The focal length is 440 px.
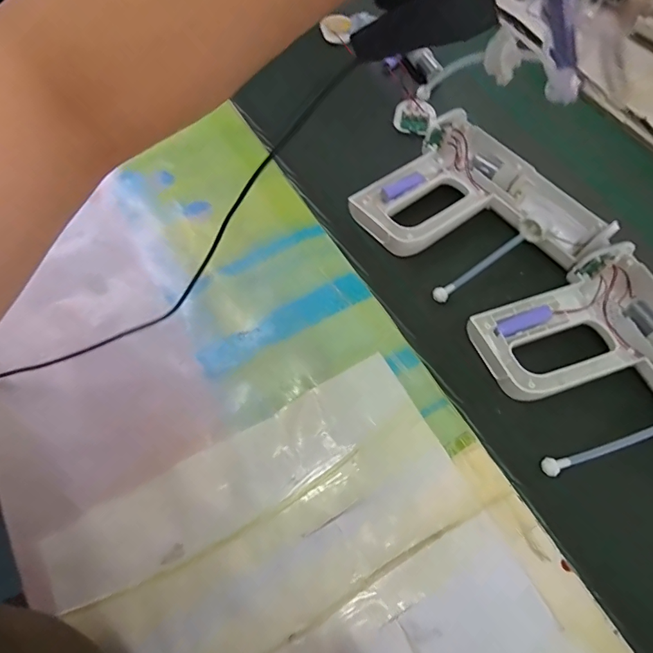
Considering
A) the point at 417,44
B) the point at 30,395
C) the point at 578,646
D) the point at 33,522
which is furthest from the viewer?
the point at 30,395

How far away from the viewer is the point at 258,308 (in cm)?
41.0

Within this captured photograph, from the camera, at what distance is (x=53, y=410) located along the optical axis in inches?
14.32

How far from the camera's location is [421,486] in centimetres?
33.9

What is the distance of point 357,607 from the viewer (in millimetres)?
310

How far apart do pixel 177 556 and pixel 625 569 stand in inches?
17.89

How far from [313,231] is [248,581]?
314mm

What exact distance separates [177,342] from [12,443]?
0.483ft

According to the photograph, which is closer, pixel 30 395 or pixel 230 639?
pixel 230 639

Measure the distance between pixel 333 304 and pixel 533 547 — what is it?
252 mm

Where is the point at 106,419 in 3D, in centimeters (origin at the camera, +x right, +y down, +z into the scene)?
(-18.5, 7.8, 36.7)

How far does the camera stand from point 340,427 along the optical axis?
36.0 centimetres

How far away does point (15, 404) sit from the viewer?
36.0 centimetres

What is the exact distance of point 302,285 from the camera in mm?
418

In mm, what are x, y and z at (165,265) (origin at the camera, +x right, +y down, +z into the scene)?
(-169, -64, 457)

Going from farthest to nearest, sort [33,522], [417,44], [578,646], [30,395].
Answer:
[30,395] > [33,522] > [578,646] > [417,44]

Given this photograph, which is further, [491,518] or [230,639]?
[491,518]

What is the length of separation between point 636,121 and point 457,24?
454 millimetres

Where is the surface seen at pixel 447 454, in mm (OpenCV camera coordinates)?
(97, 102, 348)

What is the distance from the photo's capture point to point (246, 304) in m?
0.413

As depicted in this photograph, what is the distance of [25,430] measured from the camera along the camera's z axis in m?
0.353

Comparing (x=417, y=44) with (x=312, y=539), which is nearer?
(x=417, y=44)

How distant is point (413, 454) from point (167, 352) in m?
0.232
